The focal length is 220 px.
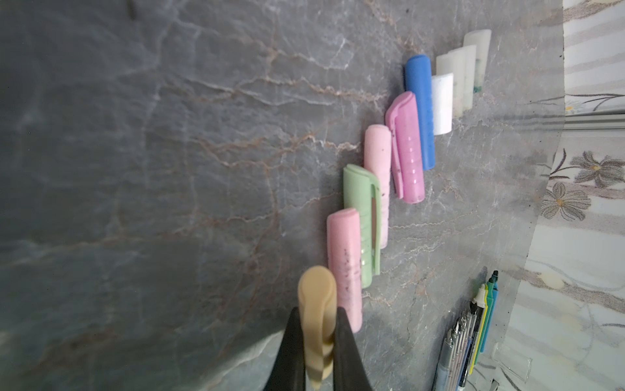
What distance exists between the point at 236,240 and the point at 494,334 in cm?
62.3

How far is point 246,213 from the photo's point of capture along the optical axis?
0.256ft

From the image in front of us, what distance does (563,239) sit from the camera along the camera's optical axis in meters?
0.597

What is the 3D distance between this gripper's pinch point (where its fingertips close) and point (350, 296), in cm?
1.7

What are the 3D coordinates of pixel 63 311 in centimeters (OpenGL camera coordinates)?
(-6.3, -2.7, -5.3)

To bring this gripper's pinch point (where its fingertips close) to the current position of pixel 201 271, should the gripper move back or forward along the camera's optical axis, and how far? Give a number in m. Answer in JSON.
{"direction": "back", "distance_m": 0.022}

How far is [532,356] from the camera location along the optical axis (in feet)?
1.957

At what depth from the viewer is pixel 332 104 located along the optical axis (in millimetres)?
93

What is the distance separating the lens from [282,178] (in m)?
0.084

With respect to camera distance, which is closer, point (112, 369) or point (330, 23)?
point (112, 369)

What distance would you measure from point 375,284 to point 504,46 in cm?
24.1

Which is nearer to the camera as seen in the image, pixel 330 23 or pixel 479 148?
pixel 330 23

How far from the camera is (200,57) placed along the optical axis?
61 millimetres

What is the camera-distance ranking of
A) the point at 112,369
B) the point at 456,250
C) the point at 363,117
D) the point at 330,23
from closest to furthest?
the point at 112,369
the point at 330,23
the point at 363,117
the point at 456,250

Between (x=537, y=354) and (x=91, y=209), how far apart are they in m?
0.935

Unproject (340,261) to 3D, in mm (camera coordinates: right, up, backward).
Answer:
(9, -27, -94)

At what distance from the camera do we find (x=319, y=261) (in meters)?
0.105

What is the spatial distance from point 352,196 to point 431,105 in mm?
70

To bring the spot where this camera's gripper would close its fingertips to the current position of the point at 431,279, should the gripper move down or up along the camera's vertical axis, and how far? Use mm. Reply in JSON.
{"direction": "down", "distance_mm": 20}

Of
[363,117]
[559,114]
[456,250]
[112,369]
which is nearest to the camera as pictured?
[112,369]

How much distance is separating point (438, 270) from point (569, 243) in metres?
0.687

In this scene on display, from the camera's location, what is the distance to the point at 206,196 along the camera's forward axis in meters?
0.069

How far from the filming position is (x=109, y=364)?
0.200ft

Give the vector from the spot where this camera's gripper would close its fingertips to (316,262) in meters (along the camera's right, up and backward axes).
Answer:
(-0.001, 0.020, -0.009)

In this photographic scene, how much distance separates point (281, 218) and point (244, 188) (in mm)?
19

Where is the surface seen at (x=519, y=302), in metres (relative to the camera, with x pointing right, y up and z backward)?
(0.582, -0.297, -0.635)

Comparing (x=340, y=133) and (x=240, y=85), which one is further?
(x=340, y=133)
